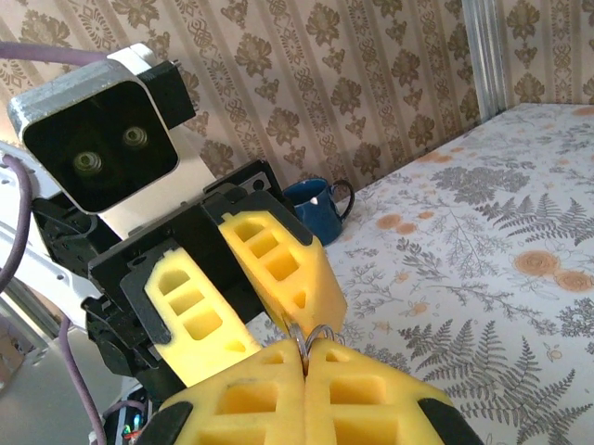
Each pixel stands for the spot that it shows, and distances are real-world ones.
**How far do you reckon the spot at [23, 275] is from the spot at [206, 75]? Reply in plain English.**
It comes to 16.7 inches.

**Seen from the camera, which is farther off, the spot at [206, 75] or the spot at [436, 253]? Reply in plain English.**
The more distant is the spot at [206, 75].

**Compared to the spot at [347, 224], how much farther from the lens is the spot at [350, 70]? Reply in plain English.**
About 4.0 inches.

